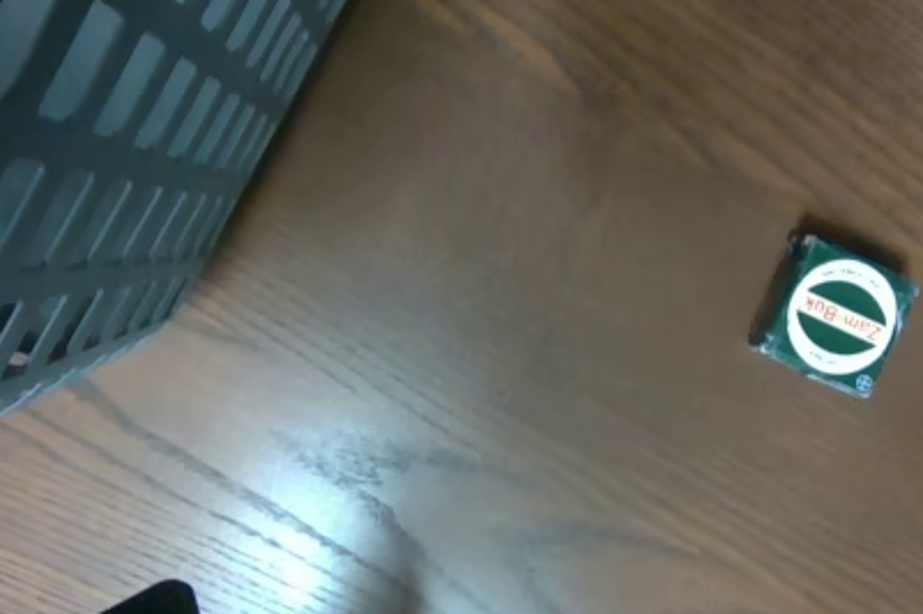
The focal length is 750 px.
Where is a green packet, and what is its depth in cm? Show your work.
Position in the image: (832, 323)
Opposite edges: (775, 290), (892, 343)
Apparent span = sqrt((892 - 775)^2 + (343 - 290)^2) = 128 px
Real span ≈ 6.4 cm
Distance from the camera = focal length * real span / apparent span = 750 * 6.4 / 128 = 37.5 cm
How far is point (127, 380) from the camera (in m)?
0.36
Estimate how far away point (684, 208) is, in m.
0.38
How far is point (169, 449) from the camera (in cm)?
36.9
